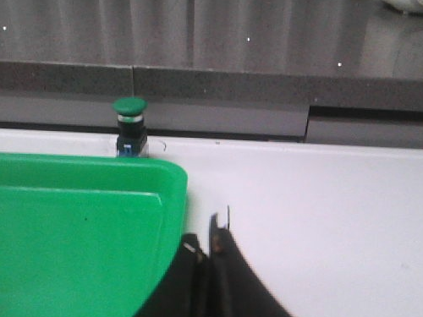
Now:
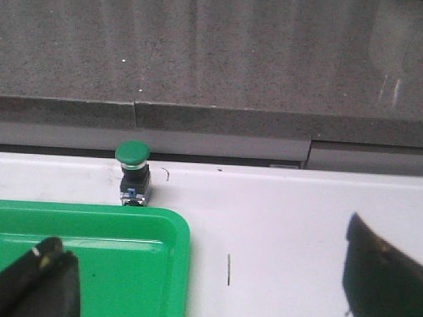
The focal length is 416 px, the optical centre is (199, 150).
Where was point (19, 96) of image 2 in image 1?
[17, 62]
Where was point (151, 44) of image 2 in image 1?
[149, 35]
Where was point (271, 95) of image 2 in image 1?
[267, 65]
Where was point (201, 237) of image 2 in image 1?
[199, 191]
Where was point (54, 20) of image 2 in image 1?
[55, 20]
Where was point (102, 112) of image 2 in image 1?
[99, 78]
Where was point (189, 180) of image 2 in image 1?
[186, 150]
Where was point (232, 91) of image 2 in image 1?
[229, 62]
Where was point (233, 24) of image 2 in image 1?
[229, 25]
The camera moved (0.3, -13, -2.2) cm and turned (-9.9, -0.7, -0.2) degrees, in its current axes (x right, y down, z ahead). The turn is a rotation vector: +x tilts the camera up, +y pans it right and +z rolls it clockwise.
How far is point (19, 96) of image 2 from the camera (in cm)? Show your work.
In image 1: (17, 62)
Lens distortion: small
Corrected for the turn = (17, 62) rotated by (9.9, 0.7, 0.2) degrees = (14, -17)
Parallax in y = -17 − 96 = -113 px
Pixels from centre = -17 − 150 = -167 px
Depth = (focal length × move down − pixels from centre × move ahead) ÷ parallax = (416 × (-13) − (-167) × (-2.2)) ÷ (-113) = (-5408 − 367.4) ÷ (-113) = -5775.4 ÷ (-113) = 51.1 cm
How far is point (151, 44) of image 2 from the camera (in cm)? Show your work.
In image 1: (149, 35)
Lens distortion: small
Corrected for the turn = (149, 35) rotated by (9.9, 0.7, 0.2) degrees = (152, -47)
Parallax in y = -47 − 44 = -91 px
Pixels from centre = -47 − 150 = -197 px
Depth = (focal length × move down − pixels from centre × move ahead) ÷ parallax = (416 × (-13) − (-197) × (-2.2)) ÷ (-91) = (-5408 − 433.4) ÷ (-91) = -5841.4 ÷ (-91) = 64.2 cm
